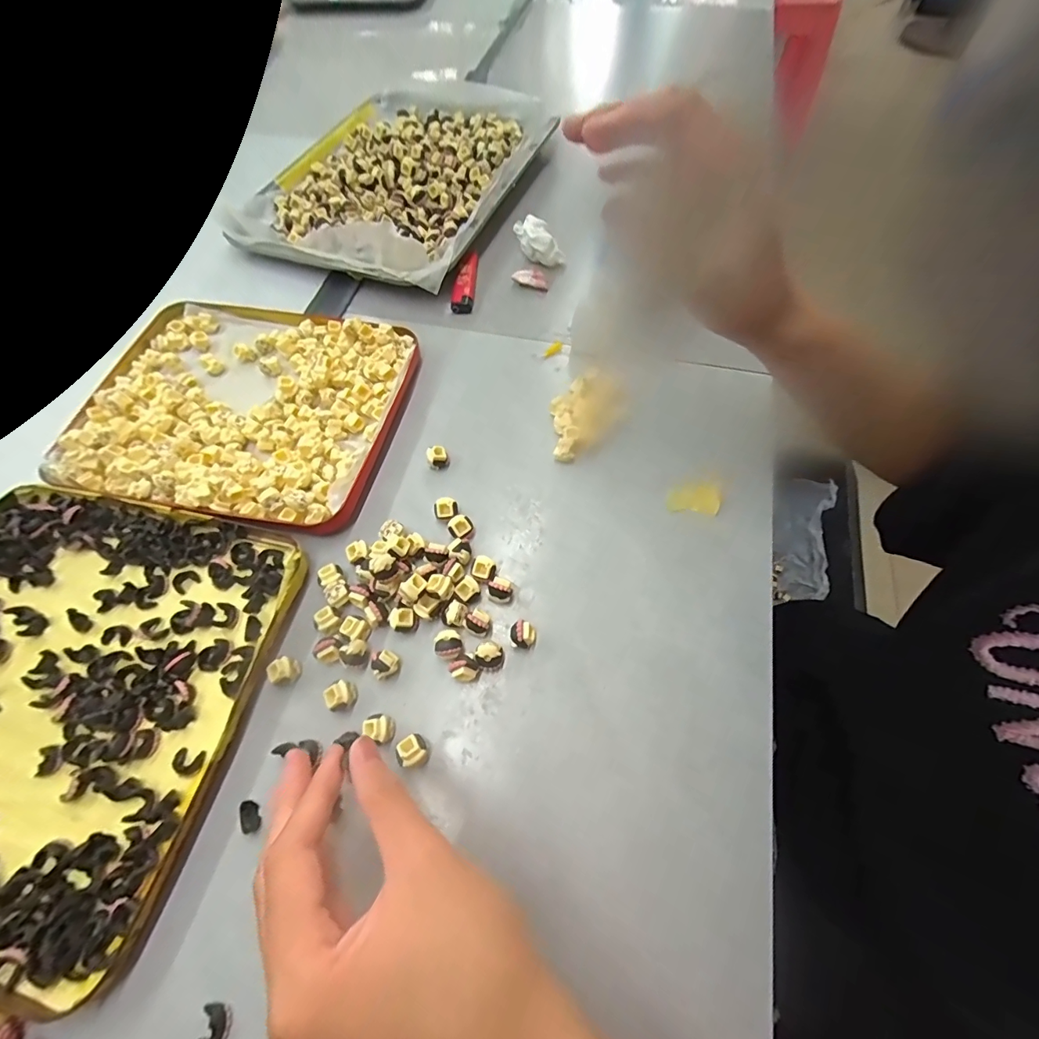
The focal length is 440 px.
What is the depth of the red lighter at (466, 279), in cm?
42.8
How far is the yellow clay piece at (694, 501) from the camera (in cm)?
31.8
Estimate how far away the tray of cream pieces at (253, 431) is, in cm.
35.4
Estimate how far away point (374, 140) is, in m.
0.482
